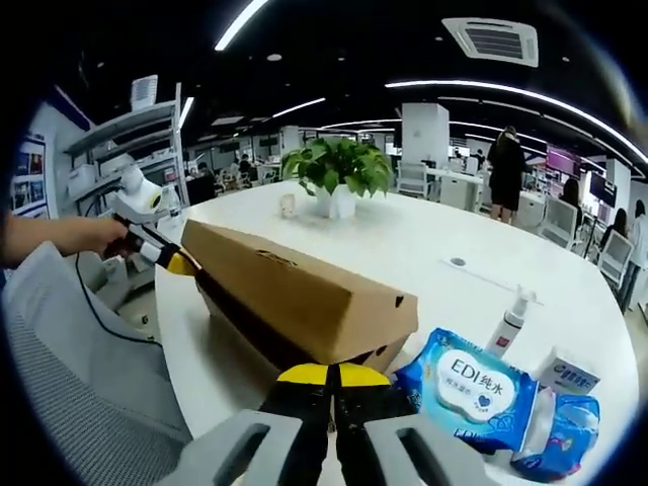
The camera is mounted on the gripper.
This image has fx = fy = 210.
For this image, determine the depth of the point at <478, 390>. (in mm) Somewhere near 159 mm.
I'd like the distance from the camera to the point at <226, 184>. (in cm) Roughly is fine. The point at <226, 184> sits about 498 cm away.
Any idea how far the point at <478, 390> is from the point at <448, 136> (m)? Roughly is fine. Somewhere around 6.37 m.
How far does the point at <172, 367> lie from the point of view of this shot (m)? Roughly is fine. The depth is 0.23 m.
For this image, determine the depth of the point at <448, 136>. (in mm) Maybe 4514 mm.
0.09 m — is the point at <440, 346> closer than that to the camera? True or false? False.
